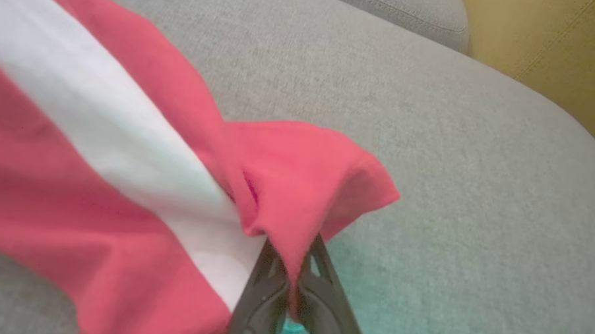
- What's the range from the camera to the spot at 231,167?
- Around 10.8 cm
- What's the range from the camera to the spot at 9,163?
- Around 9.3 cm
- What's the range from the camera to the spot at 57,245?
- Around 8.7 cm
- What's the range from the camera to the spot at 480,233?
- Around 15.7 cm
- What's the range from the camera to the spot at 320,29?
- Around 23.1 cm
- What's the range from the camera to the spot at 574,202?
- Around 20.9 cm
